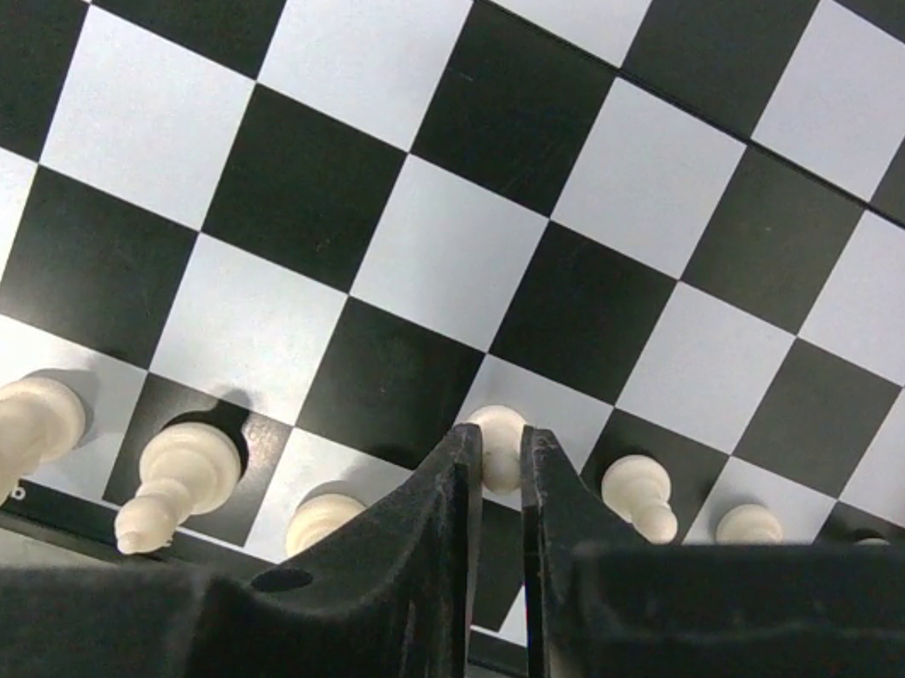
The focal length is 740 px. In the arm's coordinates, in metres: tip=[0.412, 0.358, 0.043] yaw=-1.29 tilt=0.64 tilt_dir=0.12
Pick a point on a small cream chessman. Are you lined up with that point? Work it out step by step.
Small cream chessman: at (190, 465)
Where the gripper would land if lowered straight down: (498, 420)
Gap right in the picture ≈ -0.063 m
Gap up in the picture ≈ -0.004 m
Picture right, in the arm's axes = (cos(yaw), sin(yaw)) = (cos(-1.29), sin(-1.29)) = (0.277, -0.961)
Picture up, in the arm's axes = (-sin(yaw), cos(yaw)) = (0.961, 0.277)
Move = gap right * picture right + gap up * picture up = -0.063 * (0.277, -0.961) + (-0.004) * (0.961, 0.277) = (-0.021, 0.059) m
New position = tip + move = (0.412, 0.358) + (-0.021, 0.059) = (0.391, 0.417) m
Distance to move = sqrt((-0.021)^2 + 0.059^2) = 0.063 m
Lined up (within 0.02 m)? 0.063 >= 0.02, so no
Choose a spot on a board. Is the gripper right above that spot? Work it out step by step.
Board: at (732, 201)
Where the gripper would land if lowered straight down: (498, 420)
Gap right in the picture ≈ 0.051 m
Gap up in the picture ≈ 0.047 m
Picture right, in the arm's axes = (cos(yaw), sin(yaw)) = (cos(-1.29), sin(-1.29)) = (0.277, -0.961)
Picture up, in the arm's axes = (-sin(yaw), cos(yaw)) = (0.961, 0.277)
Move = gap right * picture right + gap up * picture up = 0.051 * (0.277, -0.961) + 0.047 * (0.961, 0.277) = (0.059, -0.036) m
New position = tip + move = (0.412, 0.358) + (0.059, -0.036) = (0.471, 0.322) m
Distance to move = sqrt(0.059^2 + (-0.036)^2) = 0.069 m
Lined up (within 0.02 m)? 0.069 >= 0.02, so no
